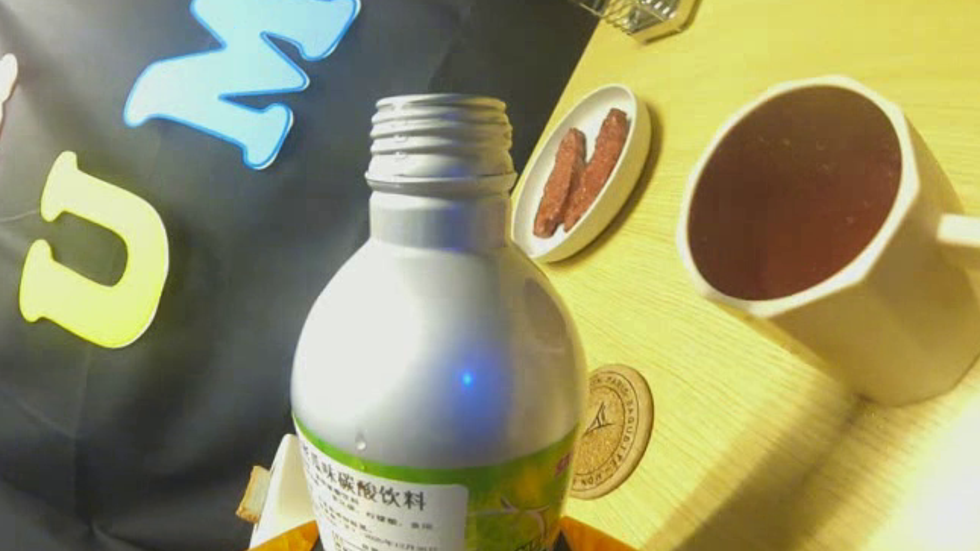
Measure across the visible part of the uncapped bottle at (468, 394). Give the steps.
Physical span: about 5.7 cm
Edges: (292, 369), (581, 410)
Span in pixels = sqrt((581 - 292)^2 + (410 - 369)^2) = 292 px
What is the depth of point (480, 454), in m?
0.08
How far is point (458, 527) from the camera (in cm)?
9.1
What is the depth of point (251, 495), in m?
0.48
